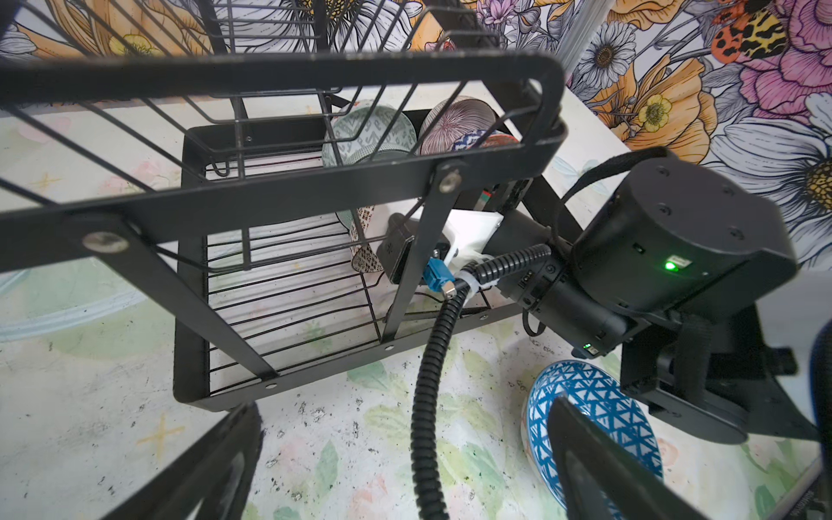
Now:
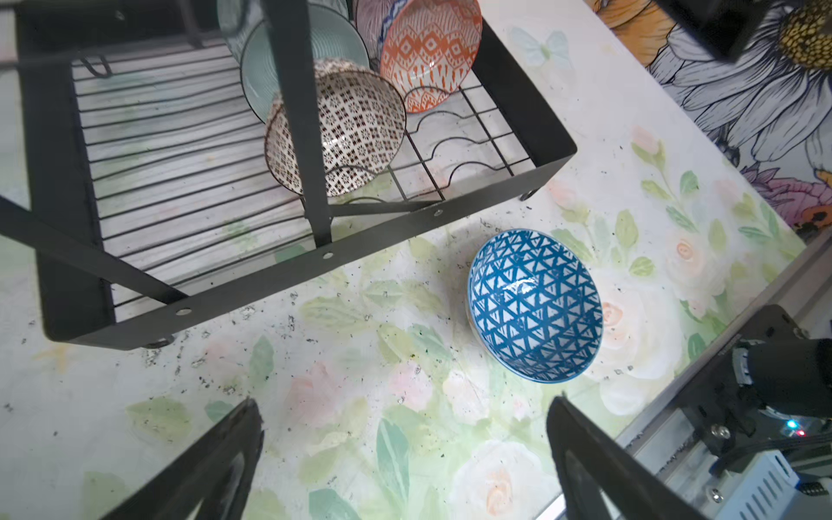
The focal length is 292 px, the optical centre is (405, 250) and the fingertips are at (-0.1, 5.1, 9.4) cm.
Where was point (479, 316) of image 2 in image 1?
[533, 443]
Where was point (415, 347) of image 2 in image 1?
[469, 469]
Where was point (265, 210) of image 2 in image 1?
[339, 314]
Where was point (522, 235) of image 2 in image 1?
[575, 366]
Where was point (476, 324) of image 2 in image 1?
[531, 452]
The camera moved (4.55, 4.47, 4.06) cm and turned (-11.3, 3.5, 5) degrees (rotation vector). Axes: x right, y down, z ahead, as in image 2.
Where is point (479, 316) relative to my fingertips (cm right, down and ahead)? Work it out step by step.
Same point in image 1: (533, 443)
Lens distortion: small, but non-square pixels can throw off triangulation
Depth by eye ≈ 26.3 cm
Right of the camera ≈ 6.7 cm
Down from the camera ≈ 5.6 cm
From the fingertips = (right, down, depth) - fingertips = (6.7, 5.6, 26.3) - (-0.1, 5.1, 9.4) = (6.8, 0.5, 16.9) cm
Between the fingers? no
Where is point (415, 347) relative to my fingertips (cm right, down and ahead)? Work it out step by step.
Same point in image 1: (469, 469)
Lens distortion: small
With the camera's turn undone = (469, 469) rotated by (11.3, -3.5, -5) degrees = (459, 383)
Shift in x = 459 - 415 = 44 px
Pixels from centre = 459 - 405 = 54 px
Depth = (focal length * move right - pixels from centre * move ahead) / shift = (292 * 4.55 - 54 * 4.06) / 44 = (1328.6 - 219.24) / 44 = 1109.36 / 44 = 25.2 cm
Right of the camera ≈ 0.8 cm
Down from the camera ≈ 7.8 cm
From the fingertips = (right, down, depth) - fingertips = (0.8, 7.8, 25.2) - (-0.1, 5.1, 9.4) = (0.9, 2.7, 15.8) cm
Between the fingers? no
